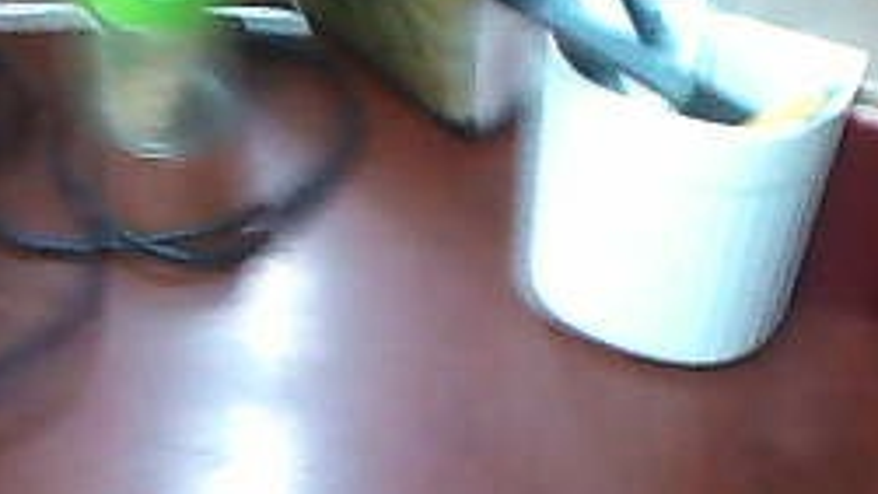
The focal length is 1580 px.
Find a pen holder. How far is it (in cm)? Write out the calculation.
Location: (659, 218)
Endpoints: (622, 347), (716, 17)
Size in the image = sqrt((716 - 622)**2 + (347 - 17)**2) = 343 px
Physical size ~ 10.3 cm
Depth = focal length * physical size / size in the image = 1580 * 10.3 / 343 = 47.4 cm
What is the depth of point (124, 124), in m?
0.52
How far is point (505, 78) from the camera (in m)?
0.54
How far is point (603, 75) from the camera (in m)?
0.43
